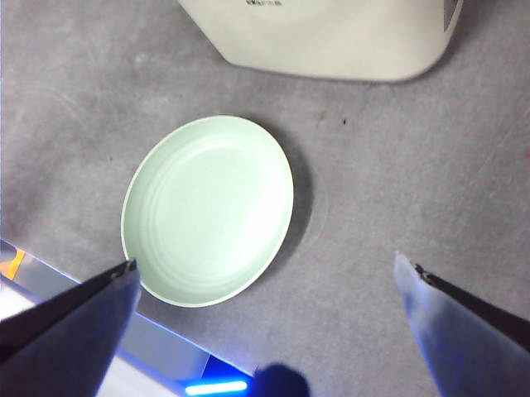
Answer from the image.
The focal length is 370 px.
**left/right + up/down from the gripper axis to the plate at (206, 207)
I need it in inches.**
3 in to the left, then 3 in down

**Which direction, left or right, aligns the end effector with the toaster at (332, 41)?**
right

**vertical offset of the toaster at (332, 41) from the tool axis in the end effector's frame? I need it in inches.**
3 in up

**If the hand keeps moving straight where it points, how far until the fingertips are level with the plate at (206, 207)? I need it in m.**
approximately 0.25 m

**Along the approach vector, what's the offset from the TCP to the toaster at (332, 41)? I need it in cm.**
approximately 22 cm

